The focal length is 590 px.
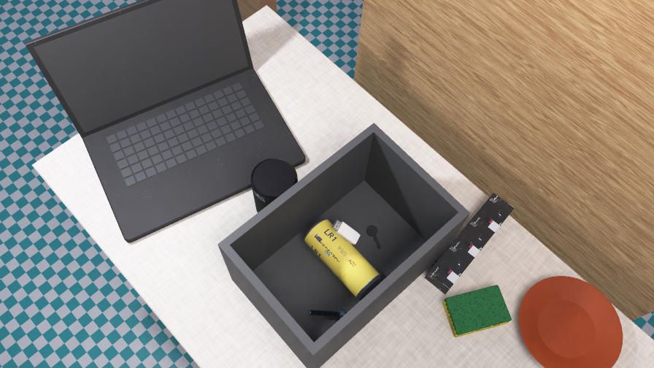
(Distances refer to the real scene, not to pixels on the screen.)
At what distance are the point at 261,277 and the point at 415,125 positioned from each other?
3.008ft

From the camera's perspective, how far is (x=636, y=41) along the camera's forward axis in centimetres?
100.3

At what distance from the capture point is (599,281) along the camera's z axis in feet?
5.042

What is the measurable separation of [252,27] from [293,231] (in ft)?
1.524

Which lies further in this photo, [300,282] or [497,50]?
[497,50]

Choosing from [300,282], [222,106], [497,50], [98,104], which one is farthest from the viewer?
[497,50]

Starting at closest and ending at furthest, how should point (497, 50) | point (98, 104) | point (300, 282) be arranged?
point (300, 282) < point (98, 104) < point (497, 50)

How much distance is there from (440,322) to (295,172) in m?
0.335

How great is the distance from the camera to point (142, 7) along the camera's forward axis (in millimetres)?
945

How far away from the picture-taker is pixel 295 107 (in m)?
1.112

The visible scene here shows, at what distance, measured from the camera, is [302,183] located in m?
0.855

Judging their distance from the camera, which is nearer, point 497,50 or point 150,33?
point 150,33

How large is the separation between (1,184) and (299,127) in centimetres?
143.7

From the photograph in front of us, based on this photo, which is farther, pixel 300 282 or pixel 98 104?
pixel 98 104

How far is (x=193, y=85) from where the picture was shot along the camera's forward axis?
1.094 meters

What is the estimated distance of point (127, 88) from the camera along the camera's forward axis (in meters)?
1.032

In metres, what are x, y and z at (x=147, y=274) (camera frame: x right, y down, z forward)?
(-0.294, 0.148, 0.963)

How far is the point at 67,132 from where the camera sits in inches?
84.00

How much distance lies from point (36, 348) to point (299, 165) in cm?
124.6

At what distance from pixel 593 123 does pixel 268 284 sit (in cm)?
74.0

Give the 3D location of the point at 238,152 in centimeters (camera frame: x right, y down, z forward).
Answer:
(-15.9, -5.6, 105.3)

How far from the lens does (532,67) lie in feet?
4.023

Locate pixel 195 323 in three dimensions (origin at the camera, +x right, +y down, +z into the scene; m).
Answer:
(-0.208, 0.221, 0.931)
